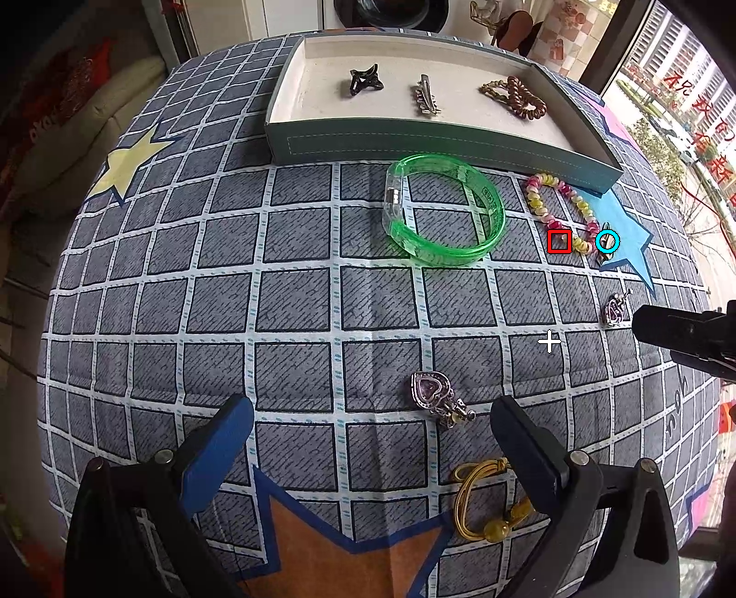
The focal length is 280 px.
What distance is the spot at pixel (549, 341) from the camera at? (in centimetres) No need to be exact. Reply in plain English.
Roughly 14 centimetres from the viewpoint.
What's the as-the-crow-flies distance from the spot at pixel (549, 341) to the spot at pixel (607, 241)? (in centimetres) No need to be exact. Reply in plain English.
12 centimetres or so.
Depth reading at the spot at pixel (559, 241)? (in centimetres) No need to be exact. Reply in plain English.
Depth: 16 centimetres.
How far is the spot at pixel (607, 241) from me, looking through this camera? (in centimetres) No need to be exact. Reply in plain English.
About 16 centimetres.
